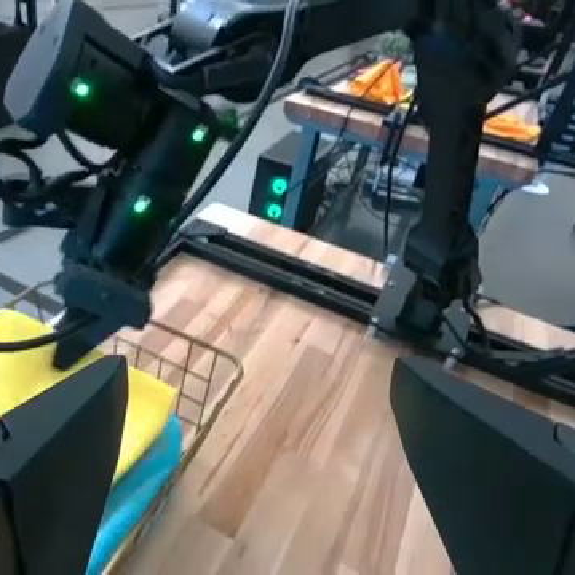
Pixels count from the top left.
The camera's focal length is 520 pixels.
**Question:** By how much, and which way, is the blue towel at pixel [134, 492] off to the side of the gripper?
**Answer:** 6.9cm left

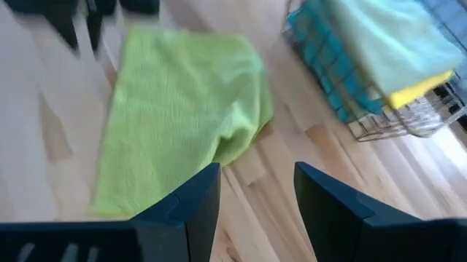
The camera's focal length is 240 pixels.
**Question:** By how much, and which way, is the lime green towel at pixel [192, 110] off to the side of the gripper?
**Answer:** 8.2cm left

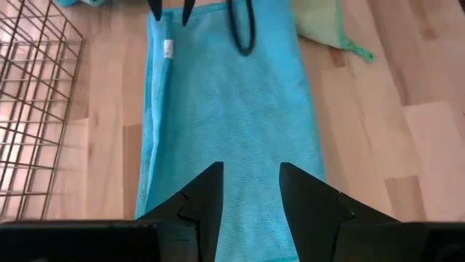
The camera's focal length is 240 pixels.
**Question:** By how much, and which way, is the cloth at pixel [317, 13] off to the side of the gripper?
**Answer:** 8.9cm right

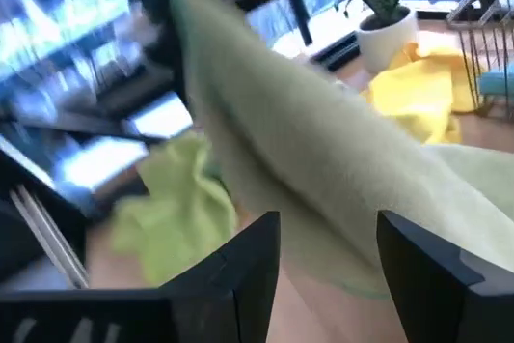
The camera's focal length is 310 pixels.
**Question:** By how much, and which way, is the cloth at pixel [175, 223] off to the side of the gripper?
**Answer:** 17.5cm left

